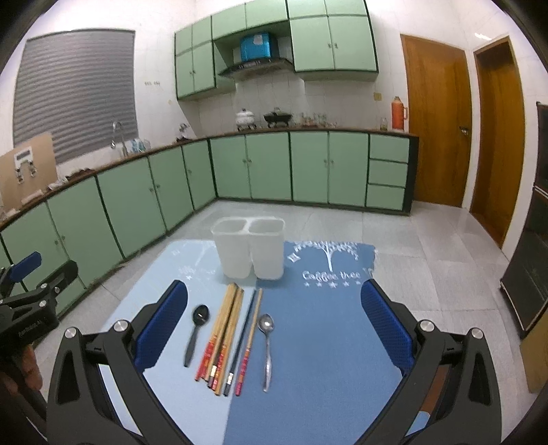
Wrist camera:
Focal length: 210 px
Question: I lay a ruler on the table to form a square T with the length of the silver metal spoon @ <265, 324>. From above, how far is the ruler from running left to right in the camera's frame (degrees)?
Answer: Around 2 degrees

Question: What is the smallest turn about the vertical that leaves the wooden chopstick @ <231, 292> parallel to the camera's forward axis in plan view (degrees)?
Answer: Around 9 degrees

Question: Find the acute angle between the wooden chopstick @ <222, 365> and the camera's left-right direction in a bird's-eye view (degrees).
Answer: Around 86 degrees

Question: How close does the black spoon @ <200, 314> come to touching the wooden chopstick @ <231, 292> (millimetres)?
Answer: Around 16 mm

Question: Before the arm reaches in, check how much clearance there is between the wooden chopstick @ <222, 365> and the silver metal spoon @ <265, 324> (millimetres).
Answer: Around 42 mm

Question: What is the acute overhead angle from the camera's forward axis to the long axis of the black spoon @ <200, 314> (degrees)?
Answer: Around 10 degrees

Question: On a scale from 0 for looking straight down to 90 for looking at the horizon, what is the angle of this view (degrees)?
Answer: Around 63 degrees

